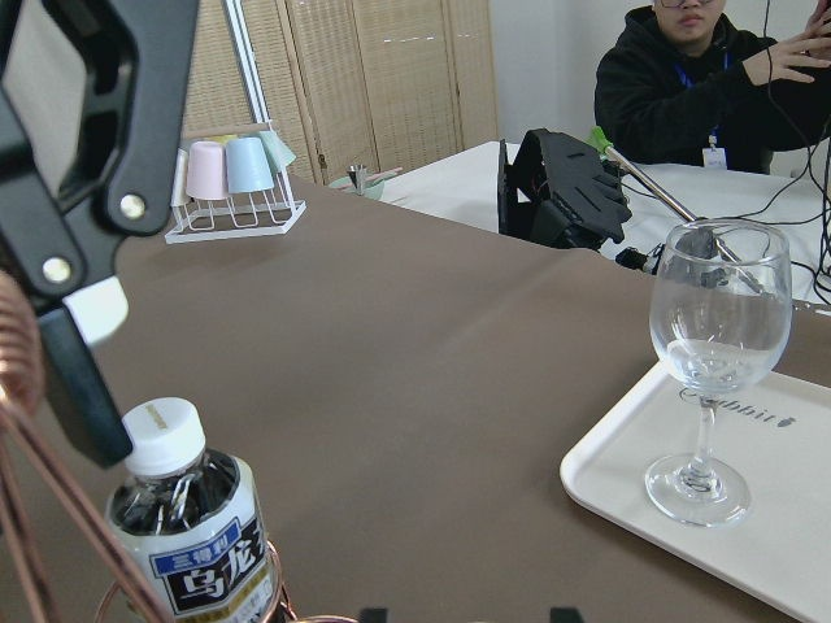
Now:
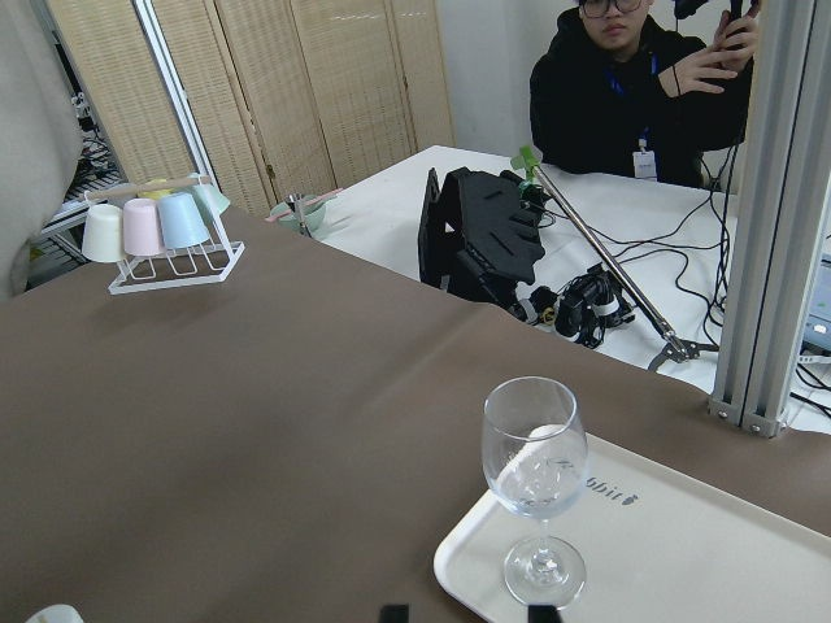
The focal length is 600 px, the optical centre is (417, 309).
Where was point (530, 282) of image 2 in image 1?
[618, 240]
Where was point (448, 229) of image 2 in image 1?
[521, 198]
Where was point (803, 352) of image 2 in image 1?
out of view
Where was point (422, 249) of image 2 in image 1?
[501, 206]
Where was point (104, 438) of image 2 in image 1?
[163, 360]
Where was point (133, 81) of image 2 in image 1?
[195, 59]
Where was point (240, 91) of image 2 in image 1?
[300, 77]
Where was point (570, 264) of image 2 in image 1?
[652, 237]
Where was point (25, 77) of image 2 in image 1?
hidden
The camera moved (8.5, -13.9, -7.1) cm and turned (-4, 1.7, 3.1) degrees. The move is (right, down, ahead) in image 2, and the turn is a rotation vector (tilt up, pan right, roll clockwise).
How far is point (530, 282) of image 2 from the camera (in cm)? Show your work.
Same point in image 1: (618, 240)
Lens distortion: small
With the camera's turn undone = (618, 240) rotated by (4, -1.7, -3.1) degrees = (595, 188)
Shift in y = 188 - 282 = -94 px
Pixels from centre = 188 - 309 = -121 px
Depth = (focal length * move down - pixels from centre * move ahead) / shift = (600 * (-13.9) - (-121) * (-7.1)) / (-94) = (-8340 - 859.1) / (-94) = -9199.1 / (-94) = 97.9 cm
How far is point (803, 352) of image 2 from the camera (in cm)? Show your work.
Same point in image 1: out of view, so can't triangulate
Depth ~ 84.2 cm
